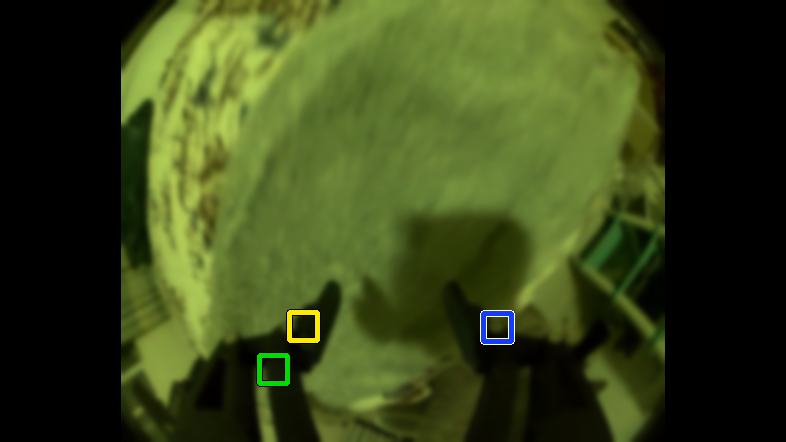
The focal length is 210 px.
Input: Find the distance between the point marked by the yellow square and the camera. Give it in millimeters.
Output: 75 millimeters
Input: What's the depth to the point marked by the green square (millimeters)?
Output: 48 millimeters
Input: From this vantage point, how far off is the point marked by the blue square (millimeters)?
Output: 68 millimeters
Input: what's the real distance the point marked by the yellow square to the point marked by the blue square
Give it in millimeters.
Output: 78 millimeters
